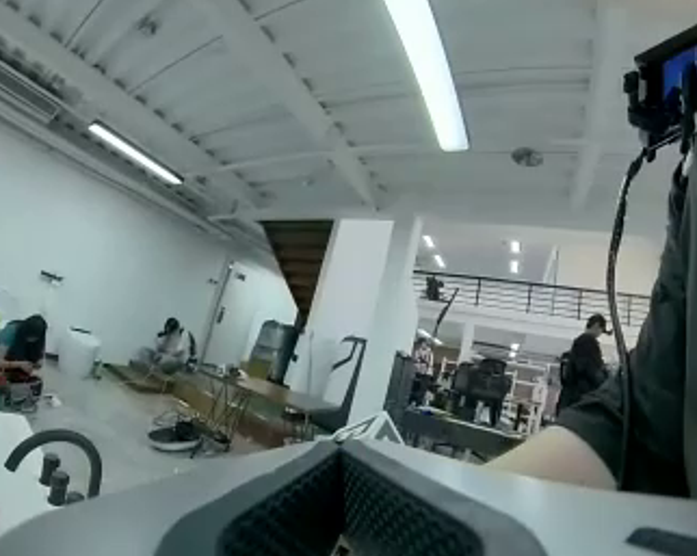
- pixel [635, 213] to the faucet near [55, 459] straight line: 3.82m.
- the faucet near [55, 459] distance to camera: 0.64m.
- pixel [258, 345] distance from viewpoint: 4.66m.
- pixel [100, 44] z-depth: 1.93m.
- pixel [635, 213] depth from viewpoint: 2.28m.
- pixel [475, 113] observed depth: 2.07m.
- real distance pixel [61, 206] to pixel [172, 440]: 3.30m.
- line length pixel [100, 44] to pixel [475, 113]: 3.00m.
